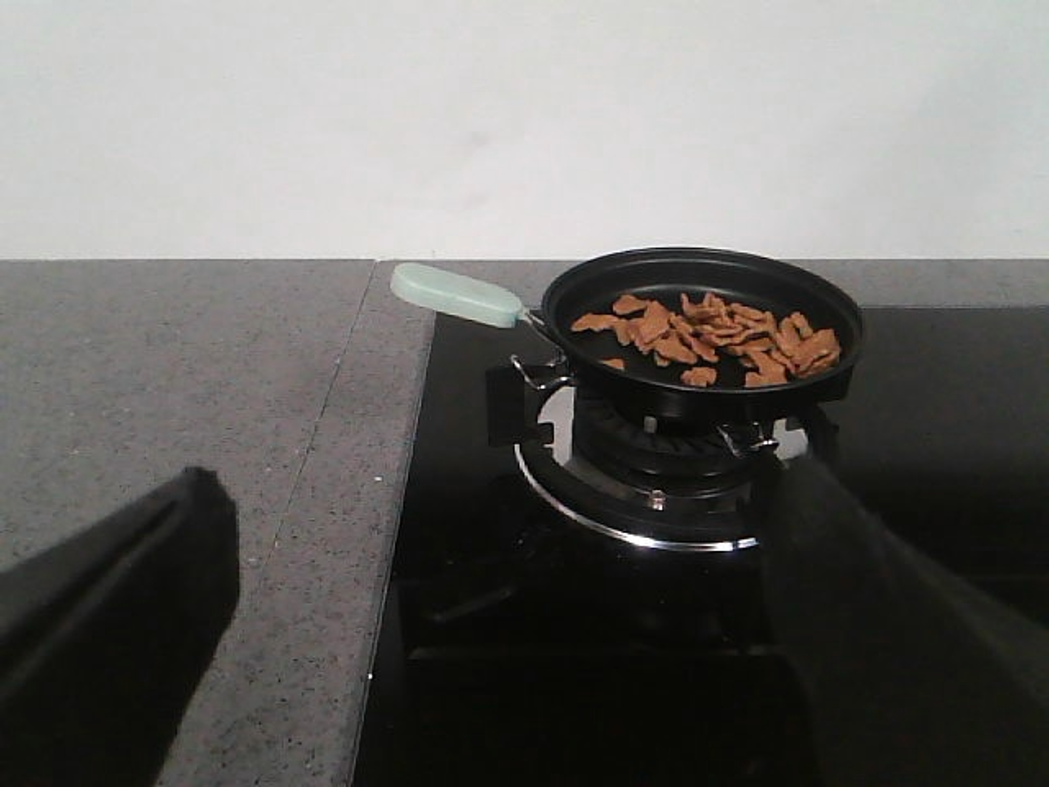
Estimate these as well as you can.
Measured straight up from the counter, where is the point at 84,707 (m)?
0.223
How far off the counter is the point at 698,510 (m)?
0.017
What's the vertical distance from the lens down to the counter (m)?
0.286
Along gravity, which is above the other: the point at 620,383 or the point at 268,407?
point at 620,383
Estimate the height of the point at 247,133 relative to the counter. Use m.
0.107
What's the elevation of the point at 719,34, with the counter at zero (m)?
0.180
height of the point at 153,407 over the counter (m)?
0.000
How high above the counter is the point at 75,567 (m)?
0.231
